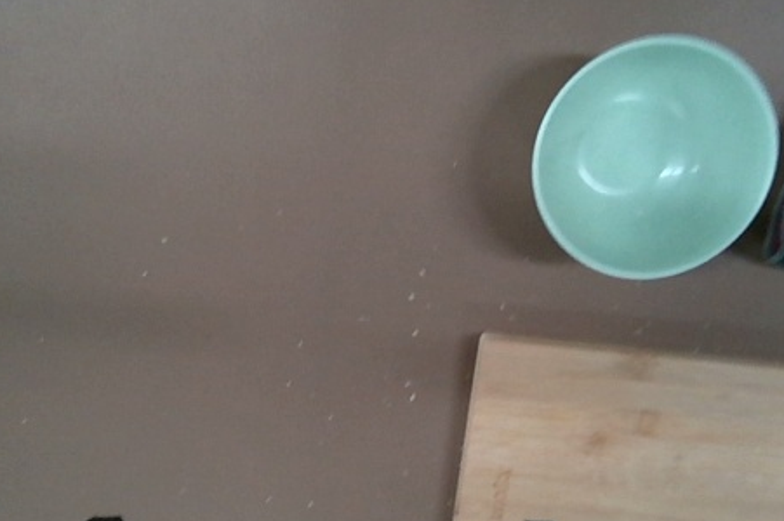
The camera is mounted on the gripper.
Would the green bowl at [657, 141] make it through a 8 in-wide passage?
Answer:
yes
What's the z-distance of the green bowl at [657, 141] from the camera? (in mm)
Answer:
~368 mm
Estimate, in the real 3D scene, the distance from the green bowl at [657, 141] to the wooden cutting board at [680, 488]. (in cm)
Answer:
~22 cm
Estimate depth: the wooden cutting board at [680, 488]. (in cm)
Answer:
~43 cm
